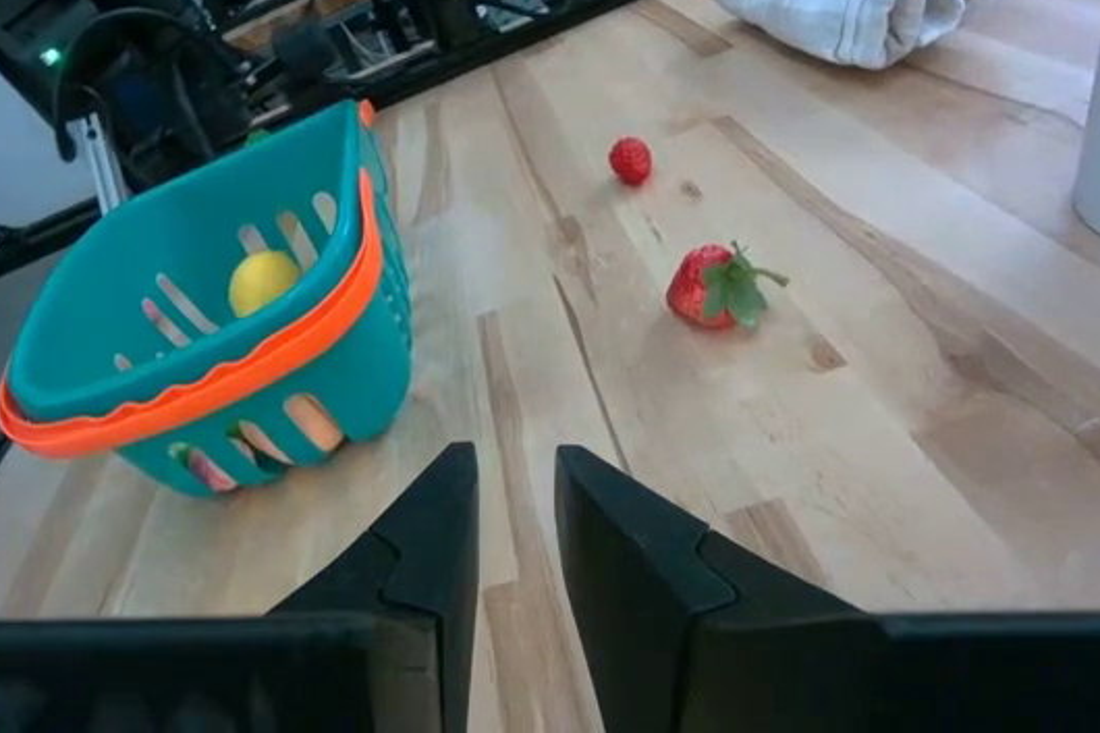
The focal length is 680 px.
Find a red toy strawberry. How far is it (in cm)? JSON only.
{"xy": [712, 297], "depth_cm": 26.7}
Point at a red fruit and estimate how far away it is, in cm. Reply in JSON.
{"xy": [629, 154], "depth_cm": 38.5}
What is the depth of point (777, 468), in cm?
22.5
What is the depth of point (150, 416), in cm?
24.0
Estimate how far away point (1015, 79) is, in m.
0.331
